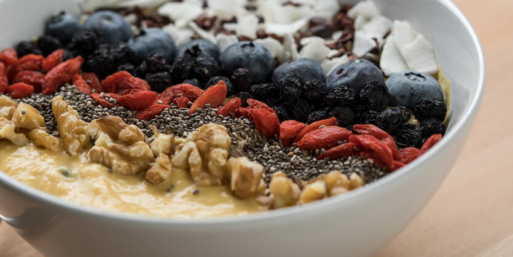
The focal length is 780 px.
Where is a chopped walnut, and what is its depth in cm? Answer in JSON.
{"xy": [119, 146], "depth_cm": 20.5}
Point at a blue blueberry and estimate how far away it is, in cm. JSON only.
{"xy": [247, 60], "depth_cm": 24.7}
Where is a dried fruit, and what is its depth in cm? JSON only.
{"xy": [324, 138], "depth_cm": 20.9}
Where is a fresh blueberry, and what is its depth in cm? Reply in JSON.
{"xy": [413, 88], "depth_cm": 22.6}
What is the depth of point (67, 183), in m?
0.20
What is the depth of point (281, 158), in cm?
20.9
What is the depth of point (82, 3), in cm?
29.3
